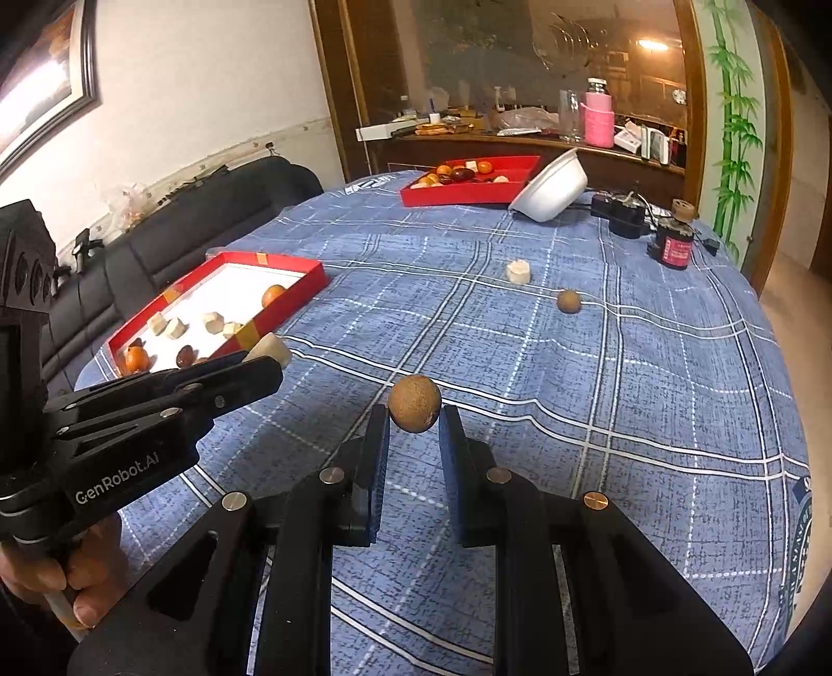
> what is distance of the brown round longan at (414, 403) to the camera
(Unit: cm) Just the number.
11.4
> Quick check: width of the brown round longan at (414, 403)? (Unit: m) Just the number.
0.021
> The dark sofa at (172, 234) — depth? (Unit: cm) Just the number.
97.4
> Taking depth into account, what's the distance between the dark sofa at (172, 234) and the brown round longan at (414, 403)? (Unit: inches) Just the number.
53.9
